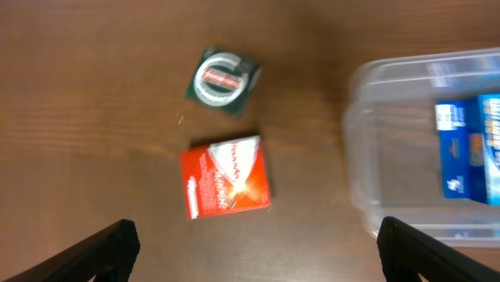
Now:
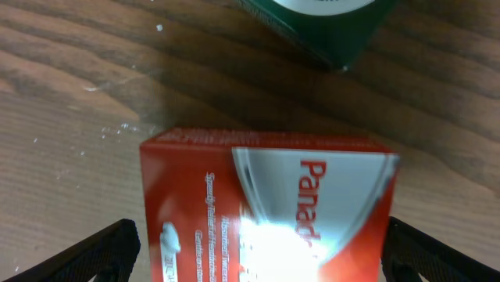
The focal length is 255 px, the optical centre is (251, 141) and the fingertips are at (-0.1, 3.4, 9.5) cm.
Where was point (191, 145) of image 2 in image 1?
[193, 150]
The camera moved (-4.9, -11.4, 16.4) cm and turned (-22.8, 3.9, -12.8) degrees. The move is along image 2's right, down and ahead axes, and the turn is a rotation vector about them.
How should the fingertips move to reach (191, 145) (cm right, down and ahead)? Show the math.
Match in image 1: (193, 150)
Lens distortion: small
Corrected for the turn = (193, 150) rotated by (22.8, -3.9, 12.8) degrees = (180, 27)
Disparity in y = 27 - 145 = -118 px
Pixels from centre = 27 - 141 = -114 px
Depth = (focal length * move down - pixels from centre * move ahead) / disparity = (255 * (-11.4) - (-114) * 16.4) / (-118) = (-2907 - (-1869.6)) / (-118) = -1037.4 / (-118) = 8.8 cm
Right of the camera = (x - centre x) * depth / focal length = (191 - 251) * 8.8 / 255 = -2.1 cm
Down from the camera = (y - centre y) * depth / focal length = (145 - 141) * 8.8 / 255 = 0.1 cm
From the fingertips = (right, down, depth) - fingertips = (-2.1, 0.1, 8.8) - (-0.1, 3.4, 9.5) = (-2.0, -3.3, -0.7) cm
Would the fingertips close on that exact spot? no
